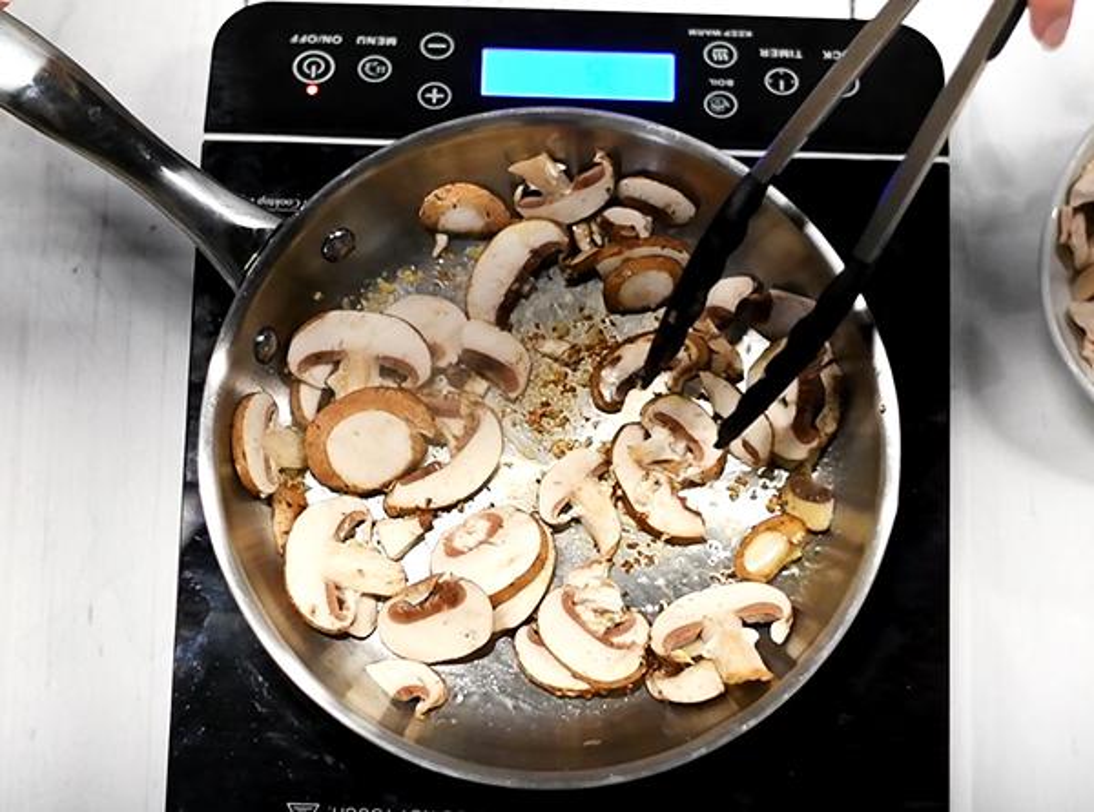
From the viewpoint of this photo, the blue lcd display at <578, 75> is 82 centimetres away.
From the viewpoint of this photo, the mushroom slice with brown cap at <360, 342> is 82 centimetres away.
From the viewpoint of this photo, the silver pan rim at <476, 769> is 73 centimetres away.
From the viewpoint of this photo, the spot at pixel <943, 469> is 79 centimetres away.
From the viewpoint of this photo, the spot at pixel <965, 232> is 82 centimetres away.
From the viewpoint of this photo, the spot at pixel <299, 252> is 80 centimetres away.
